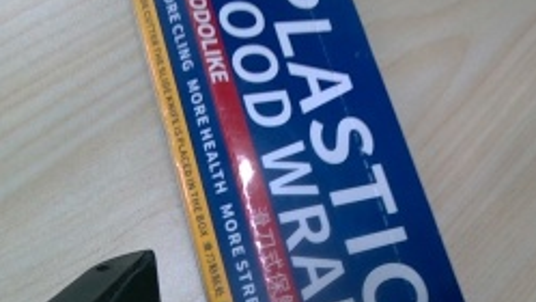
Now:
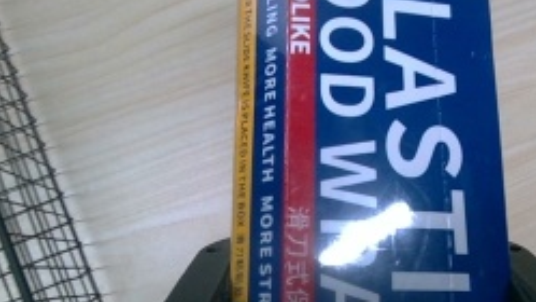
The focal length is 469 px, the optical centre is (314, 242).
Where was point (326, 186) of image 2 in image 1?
moved
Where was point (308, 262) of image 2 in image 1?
moved
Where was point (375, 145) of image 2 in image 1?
moved
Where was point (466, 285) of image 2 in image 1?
moved
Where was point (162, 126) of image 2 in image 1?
out of view
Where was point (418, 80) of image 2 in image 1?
moved
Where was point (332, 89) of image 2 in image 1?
moved
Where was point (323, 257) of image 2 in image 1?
moved
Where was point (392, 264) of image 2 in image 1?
moved
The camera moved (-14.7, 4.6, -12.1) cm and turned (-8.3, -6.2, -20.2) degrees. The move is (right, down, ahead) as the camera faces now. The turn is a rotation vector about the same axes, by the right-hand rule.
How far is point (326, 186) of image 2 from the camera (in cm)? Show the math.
Same point in image 1: it moved, so can't triangulate
Depth by eye ≈ 7.5 cm
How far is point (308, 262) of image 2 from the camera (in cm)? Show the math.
Same point in image 1: it moved, so can't triangulate
Depth by eye ≈ 7.2 cm
